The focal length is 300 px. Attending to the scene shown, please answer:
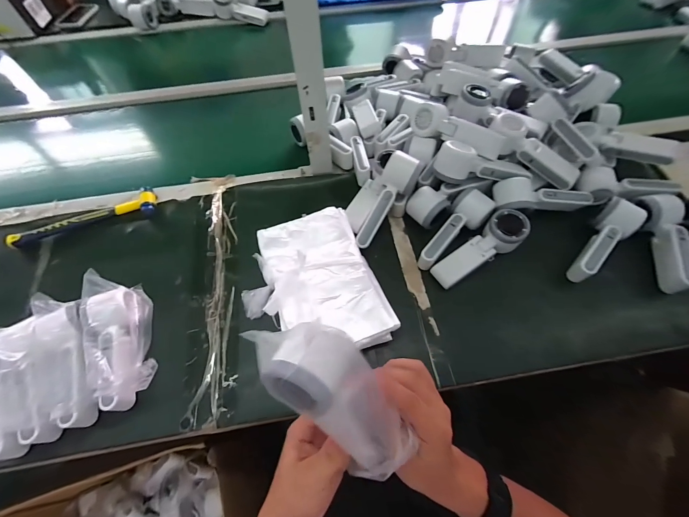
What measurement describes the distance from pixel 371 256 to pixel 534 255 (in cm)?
28.4

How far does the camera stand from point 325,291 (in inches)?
17.05

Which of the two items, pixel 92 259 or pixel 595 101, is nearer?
pixel 92 259

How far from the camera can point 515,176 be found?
504 mm

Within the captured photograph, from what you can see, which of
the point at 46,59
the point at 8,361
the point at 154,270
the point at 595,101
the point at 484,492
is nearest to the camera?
the point at 484,492

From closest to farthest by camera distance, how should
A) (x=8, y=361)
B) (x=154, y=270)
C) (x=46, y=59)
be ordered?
(x=8, y=361) → (x=154, y=270) → (x=46, y=59)

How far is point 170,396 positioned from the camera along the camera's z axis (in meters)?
0.42

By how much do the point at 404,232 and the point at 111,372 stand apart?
0.46 metres

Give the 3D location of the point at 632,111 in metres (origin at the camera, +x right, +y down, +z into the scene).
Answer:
(0.807, -0.412, 0.853)

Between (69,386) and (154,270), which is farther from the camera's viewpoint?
(154,270)

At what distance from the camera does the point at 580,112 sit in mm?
572

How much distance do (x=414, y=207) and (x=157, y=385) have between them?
476 mm

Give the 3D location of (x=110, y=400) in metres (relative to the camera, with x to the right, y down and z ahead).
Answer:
(-0.291, 0.176, 0.379)

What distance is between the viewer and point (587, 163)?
0.52 m

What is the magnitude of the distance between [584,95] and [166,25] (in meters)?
1.13

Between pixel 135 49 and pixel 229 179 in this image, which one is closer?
pixel 229 179

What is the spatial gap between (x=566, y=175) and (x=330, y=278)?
42.2cm

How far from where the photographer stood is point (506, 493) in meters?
0.30

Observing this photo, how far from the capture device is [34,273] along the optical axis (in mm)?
524

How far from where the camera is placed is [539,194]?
50.5 centimetres

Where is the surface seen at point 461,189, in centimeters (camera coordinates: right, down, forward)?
(19.6, -11.6, 51.1)

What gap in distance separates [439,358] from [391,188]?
0.27 metres

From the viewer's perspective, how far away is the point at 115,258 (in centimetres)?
52.0
